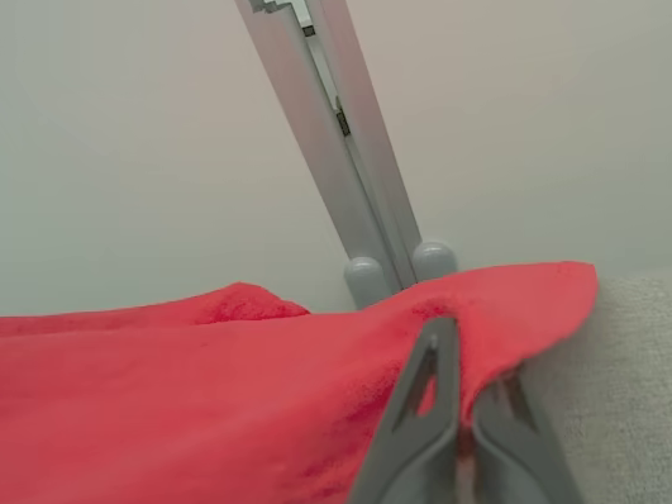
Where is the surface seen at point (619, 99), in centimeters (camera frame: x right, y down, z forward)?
(22.5, -12.2, 47.4)

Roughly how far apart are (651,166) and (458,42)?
191mm

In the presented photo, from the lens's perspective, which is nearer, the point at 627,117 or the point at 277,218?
the point at 627,117

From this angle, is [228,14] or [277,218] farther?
[277,218]

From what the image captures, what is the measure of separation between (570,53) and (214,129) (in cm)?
29.9

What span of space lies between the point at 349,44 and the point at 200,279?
280mm

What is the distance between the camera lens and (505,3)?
1.506 feet

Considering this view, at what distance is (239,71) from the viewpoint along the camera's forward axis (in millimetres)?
529

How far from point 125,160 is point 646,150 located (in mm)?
449

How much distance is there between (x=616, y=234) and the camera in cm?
53.4

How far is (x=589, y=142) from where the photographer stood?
49.8 centimetres

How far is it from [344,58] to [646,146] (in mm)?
255

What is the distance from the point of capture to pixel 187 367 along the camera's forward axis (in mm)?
200

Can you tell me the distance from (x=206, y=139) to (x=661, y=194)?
0.394 m

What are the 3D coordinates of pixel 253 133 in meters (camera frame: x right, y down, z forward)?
(-0.066, -0.099, 0.555)

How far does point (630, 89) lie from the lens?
0.469m

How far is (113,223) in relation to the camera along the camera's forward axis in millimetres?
634

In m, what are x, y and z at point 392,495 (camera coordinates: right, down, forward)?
(0.006, 0.027, 0.068)

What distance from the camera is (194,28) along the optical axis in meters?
0.517

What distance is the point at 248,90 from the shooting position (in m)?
0.536
